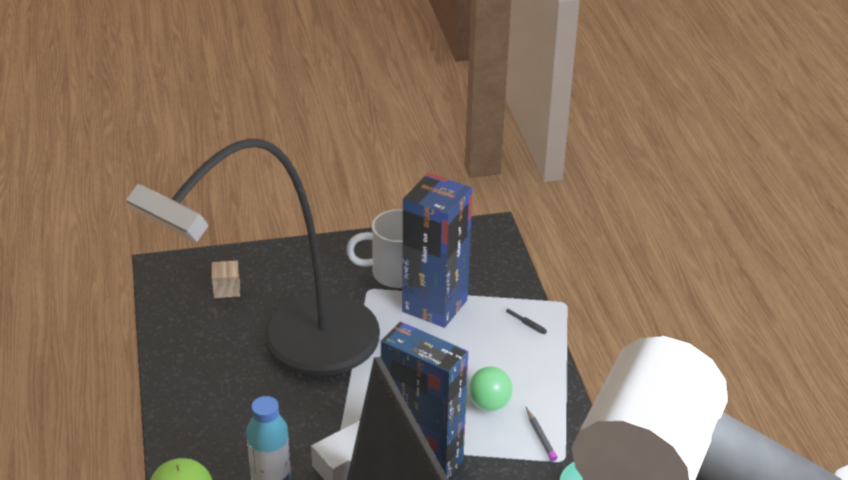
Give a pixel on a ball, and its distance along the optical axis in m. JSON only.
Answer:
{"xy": [490, 388], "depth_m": 1.700}

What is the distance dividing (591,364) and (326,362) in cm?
136.8

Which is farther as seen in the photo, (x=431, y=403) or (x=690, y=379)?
(x=431, y=403)

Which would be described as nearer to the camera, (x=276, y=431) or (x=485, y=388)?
(x=276, y=431)

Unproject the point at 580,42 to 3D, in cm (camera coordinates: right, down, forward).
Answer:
(47.5, -60.0, 415.5)

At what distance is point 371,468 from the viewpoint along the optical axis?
155.0 cm

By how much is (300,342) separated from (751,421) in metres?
1.43

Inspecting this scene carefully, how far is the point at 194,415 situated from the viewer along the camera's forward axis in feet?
5.66

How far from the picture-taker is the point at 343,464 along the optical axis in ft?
5.30

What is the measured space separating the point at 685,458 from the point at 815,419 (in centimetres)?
188.3

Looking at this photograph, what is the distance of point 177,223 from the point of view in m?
1.44

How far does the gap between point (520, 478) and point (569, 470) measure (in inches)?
2.47

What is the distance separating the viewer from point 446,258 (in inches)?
70.17

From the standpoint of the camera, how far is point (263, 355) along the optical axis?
1813 mm

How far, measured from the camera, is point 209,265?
195.9 centimetres

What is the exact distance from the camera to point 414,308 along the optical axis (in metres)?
1.87

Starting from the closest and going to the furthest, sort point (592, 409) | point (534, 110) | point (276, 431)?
point (592, 409), point (276, 431), point (534, 110)

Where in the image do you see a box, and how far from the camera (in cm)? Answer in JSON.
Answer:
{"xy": [431, 387], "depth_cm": 156.2}

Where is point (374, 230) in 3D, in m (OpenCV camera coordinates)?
(-0.068, -0.013, 1.894)
